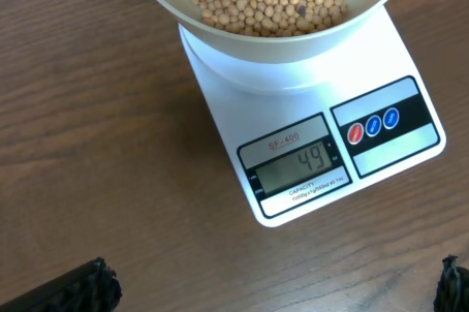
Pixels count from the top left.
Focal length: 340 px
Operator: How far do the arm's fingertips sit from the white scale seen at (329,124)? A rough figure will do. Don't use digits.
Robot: Seventeen centimetres
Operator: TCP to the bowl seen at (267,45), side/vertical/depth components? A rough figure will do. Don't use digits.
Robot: Left: one centimetre, up: five centimetres and forward: eleven centimetres
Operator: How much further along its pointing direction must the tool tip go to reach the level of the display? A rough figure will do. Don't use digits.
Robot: Fifteen centimetres
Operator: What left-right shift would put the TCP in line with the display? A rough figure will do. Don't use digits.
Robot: Right: two centimetres
